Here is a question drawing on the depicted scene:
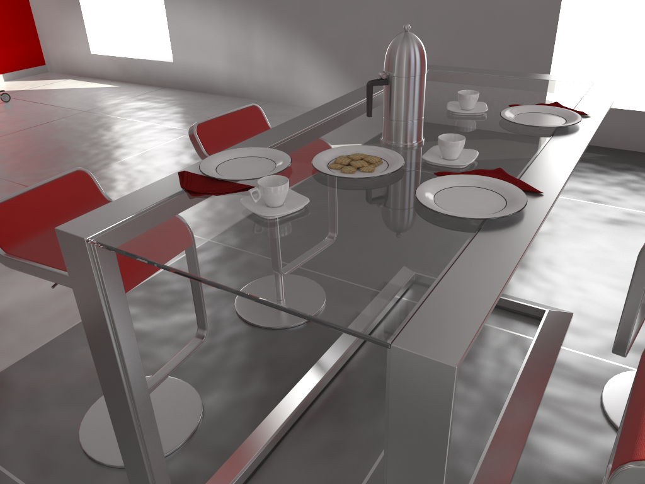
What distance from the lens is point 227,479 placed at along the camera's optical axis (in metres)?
1.69

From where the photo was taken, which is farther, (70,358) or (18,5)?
(18,5)

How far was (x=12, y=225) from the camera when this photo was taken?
1.58 meters

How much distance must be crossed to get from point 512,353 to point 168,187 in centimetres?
158

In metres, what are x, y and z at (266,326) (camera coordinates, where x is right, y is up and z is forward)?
(-0.24, -0.36, 2.40)

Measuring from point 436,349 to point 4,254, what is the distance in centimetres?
130

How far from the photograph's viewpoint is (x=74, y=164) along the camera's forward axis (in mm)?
4288

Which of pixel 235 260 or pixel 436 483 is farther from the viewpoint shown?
pixel 235 260

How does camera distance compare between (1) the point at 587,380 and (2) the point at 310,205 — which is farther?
(1) the point at 587,380

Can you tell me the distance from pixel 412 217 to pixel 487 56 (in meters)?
3.83

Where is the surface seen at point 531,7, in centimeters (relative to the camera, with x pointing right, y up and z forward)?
(154, 173, 412)

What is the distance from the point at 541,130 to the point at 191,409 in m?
1.47

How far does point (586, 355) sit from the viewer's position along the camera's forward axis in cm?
219

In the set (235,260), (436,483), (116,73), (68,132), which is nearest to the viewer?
(436,483)

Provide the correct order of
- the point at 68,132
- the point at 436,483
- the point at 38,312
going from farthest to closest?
the point at 68,132 → the point at 38,312 → the point at 436,483

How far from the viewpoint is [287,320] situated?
2434 millimetres

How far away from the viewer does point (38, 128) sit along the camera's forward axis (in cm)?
517

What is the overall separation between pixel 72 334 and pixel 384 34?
3616 millimetres

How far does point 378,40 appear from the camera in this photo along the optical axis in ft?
15.9

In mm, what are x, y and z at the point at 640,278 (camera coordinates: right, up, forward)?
(908, -103, 1593)

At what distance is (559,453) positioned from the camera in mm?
1787

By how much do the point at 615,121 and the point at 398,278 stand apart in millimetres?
3984

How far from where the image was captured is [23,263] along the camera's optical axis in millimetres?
1488
